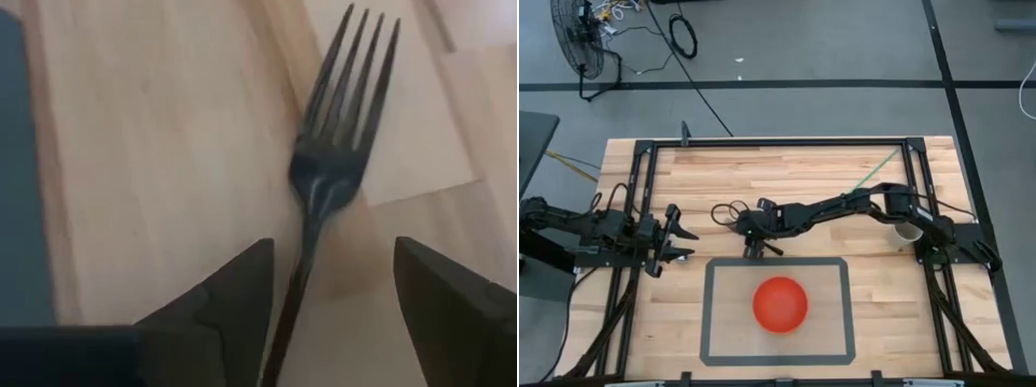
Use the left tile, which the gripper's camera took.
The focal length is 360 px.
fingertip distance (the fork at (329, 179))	0.9 inches.
